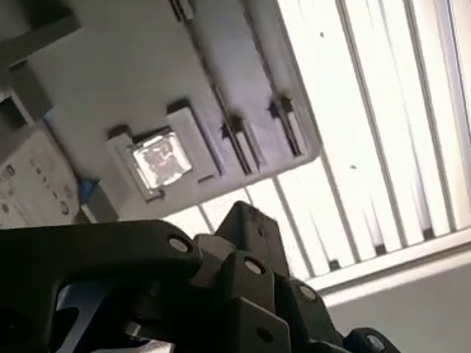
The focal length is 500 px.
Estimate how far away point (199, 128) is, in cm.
34.6
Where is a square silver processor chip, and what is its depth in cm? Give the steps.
Position in the image: (161, 163)
Edge pixels: (137, 172), (182, 149)
Size in the image = √((182 - 137)² + (172 - 149)²) = 51 px
Physical size ≈ 3.5 cm
Distance from the camera = focal length × physical size / size in the image = 500 × 3.5 / 51 = 34.3 cm
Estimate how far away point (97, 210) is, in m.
0.355
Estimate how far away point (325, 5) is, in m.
0.317
